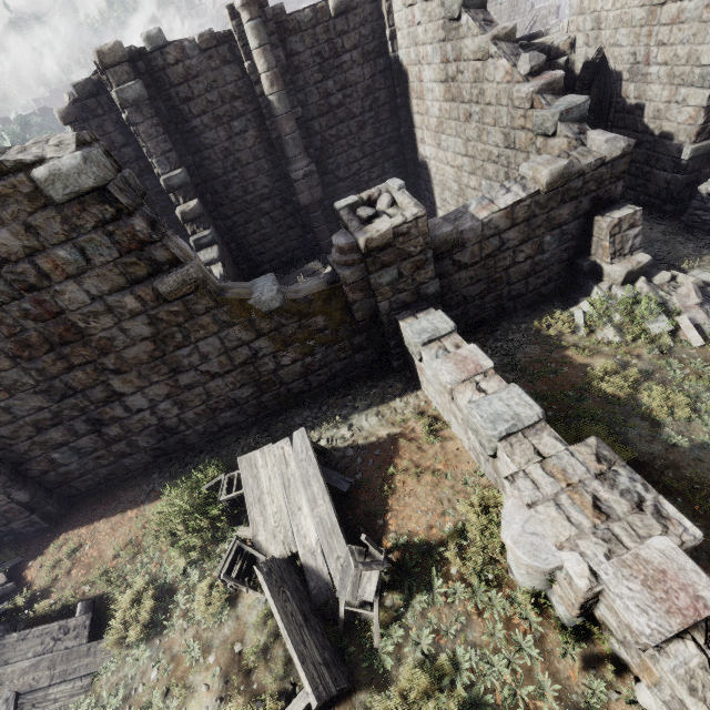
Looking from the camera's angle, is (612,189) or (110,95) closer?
(612,189)

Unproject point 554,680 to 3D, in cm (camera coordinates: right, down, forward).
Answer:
(218, 356, 388)

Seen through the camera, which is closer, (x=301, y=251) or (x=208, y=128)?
(x=208, y=128)

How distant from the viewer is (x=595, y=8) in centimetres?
1089

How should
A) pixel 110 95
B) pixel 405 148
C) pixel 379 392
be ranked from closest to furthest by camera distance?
pixel 379 392
pixel 110 95
pixel 405 148

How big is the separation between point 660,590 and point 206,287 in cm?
701

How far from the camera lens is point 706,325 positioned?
6863 millimetres

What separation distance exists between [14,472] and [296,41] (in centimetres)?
1452

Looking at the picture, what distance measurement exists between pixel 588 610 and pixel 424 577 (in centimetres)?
192

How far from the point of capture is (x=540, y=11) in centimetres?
3356

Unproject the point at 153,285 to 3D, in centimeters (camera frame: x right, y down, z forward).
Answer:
(-337, -116, 595)

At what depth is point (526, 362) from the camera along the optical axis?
24.8ft

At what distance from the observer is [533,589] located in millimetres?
4324

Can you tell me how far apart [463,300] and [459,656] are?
641 cm

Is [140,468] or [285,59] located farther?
[285,59]

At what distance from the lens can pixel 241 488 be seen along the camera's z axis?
278 inches

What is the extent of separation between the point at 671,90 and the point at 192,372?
14.1 m

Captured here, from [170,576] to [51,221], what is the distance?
5.90 m

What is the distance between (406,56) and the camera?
1216 cm

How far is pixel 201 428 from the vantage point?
8.08 m

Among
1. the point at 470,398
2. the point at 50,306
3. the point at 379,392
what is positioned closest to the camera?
the point at 470,398

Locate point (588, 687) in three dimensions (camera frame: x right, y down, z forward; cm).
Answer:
(246, 350, 373)

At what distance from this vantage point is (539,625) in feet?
14.0
